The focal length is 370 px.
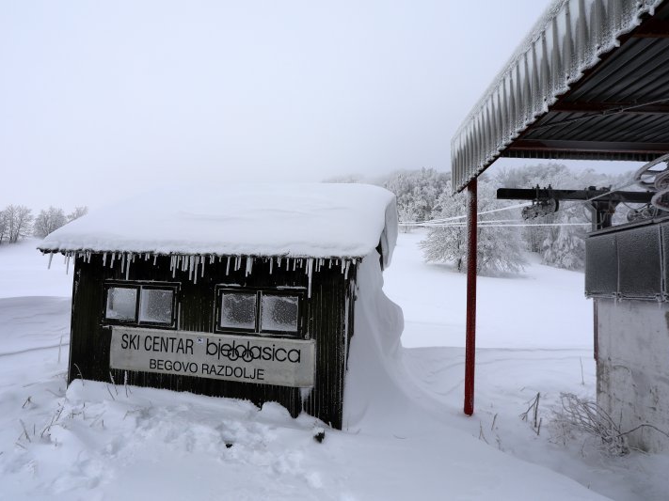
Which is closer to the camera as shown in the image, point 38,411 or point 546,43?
point 546,43

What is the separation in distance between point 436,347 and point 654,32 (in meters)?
10.3

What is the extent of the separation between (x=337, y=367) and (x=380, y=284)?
4.49 meters

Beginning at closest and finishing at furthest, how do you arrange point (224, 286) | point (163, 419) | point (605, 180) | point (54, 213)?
point (163, 419) < point (224, 286) < point (605, 180) < point (54, 213)

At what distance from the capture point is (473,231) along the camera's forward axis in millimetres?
7396

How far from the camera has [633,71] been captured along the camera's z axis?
465cm

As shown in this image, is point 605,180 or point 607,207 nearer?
point 607,207

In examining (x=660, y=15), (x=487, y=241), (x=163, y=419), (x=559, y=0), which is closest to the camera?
(x=660, y=15)

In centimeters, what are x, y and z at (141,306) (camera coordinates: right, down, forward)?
(-360, 105, 687)

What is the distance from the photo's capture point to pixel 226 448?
4.94m

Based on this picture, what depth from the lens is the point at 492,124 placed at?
5680mm

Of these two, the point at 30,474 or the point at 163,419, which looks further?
the point at 163,419

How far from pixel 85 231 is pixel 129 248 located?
1.17m

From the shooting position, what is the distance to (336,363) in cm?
615

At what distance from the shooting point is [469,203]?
744cm

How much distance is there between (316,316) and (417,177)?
71.7 m

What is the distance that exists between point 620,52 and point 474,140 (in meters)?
2.44

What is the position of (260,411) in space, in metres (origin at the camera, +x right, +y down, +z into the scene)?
(-1.25, 2.69, 6.19)

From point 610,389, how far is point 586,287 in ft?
6.41

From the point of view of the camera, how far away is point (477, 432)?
6.37 m

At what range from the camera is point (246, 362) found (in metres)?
6.38

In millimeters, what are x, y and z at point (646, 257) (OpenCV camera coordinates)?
(5003, 106, 6014)

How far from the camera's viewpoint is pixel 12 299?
43.1ft
